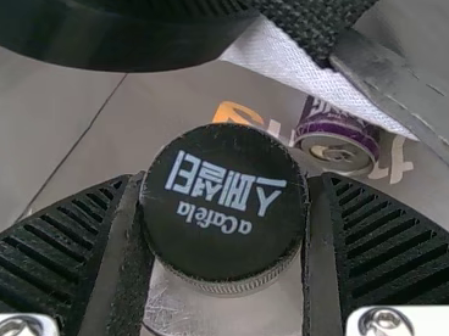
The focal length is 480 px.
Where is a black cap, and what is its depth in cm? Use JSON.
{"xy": [225, 190], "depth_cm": 10.6}
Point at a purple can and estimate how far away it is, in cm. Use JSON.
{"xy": [341, 141], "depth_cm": 29.1}
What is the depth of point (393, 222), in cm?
9.7
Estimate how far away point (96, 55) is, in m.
0.12
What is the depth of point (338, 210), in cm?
10.3
